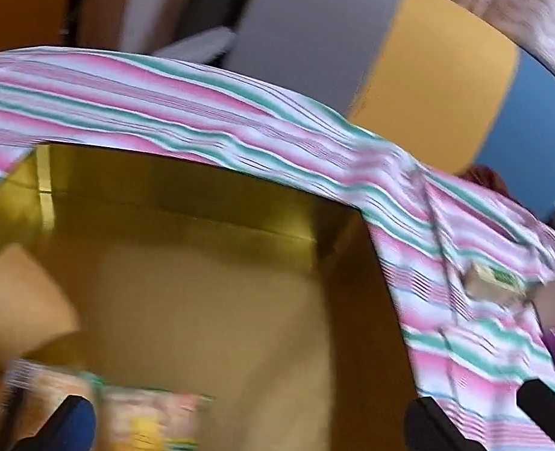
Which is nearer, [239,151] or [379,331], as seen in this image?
[379,331]

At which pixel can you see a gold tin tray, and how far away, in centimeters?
(191, 206), 29.8 centimeters

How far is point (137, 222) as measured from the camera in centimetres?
28.0

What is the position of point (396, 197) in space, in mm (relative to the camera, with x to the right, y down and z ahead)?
(145, -37, 437)

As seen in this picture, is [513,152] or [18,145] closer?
[18,145]

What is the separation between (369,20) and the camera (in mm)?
877

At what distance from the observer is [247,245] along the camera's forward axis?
0.301m

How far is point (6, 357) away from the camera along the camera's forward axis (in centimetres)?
13.8

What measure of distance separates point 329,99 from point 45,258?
89.6 centimetres

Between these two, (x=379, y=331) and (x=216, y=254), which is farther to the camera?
(x=216, y=254)

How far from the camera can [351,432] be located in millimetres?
207

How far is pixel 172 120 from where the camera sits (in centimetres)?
41.8

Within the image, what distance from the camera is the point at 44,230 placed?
24.3 cm

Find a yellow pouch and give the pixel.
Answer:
(7, 299)

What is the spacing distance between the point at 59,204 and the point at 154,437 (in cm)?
21.4

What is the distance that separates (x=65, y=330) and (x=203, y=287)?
0.108 metres

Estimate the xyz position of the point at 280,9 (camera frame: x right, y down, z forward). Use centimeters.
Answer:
(2.0, -60.3, 89.9)

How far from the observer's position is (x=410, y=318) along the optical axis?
11.79 inches

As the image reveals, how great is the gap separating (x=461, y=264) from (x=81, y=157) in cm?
42.0
